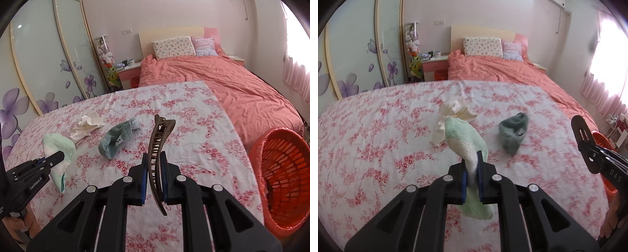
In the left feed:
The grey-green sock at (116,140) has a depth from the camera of 8.9in.
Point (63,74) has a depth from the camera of 41.5in.
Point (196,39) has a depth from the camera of 61.1in.
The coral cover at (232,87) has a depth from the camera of 32.0in.
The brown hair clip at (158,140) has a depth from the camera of 4.6in.
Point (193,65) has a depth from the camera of 51.8in.
